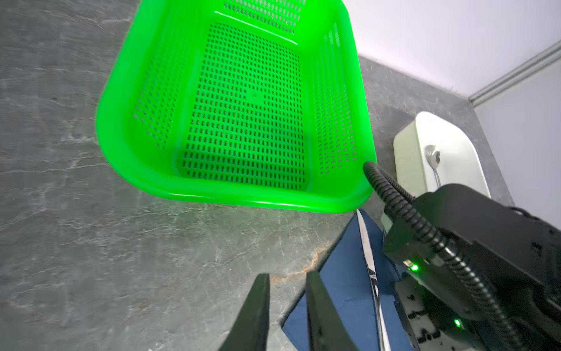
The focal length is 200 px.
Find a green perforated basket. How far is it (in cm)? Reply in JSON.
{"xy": [232, 120], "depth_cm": 29.0}
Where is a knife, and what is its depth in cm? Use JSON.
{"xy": [382, 333], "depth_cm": 26.3}
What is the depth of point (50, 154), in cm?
20.7
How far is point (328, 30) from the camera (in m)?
0.344
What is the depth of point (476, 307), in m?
0.113
